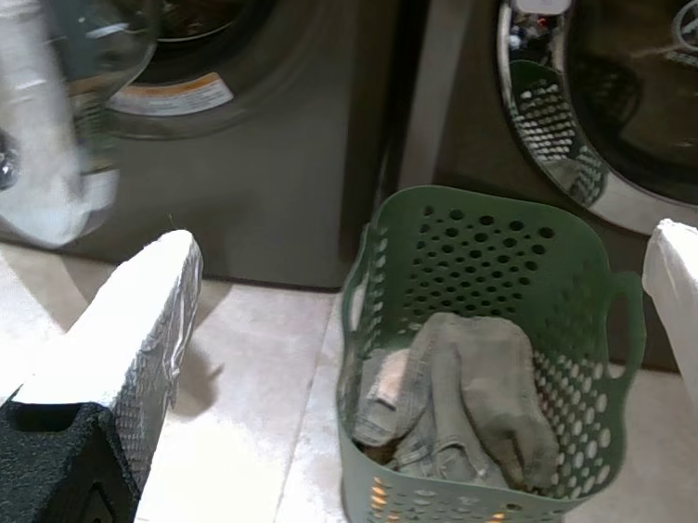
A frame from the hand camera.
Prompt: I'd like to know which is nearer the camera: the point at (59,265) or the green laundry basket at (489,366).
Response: The green laundry basket at (489,366).

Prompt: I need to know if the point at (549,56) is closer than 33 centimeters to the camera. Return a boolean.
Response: False

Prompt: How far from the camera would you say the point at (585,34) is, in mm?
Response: 609 millimeters.

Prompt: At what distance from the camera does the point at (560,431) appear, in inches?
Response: 28.7 inches.

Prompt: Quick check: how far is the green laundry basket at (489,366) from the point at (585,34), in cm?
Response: 40.8 centimeters.

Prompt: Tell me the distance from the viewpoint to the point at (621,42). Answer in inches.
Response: 23.9 inches.

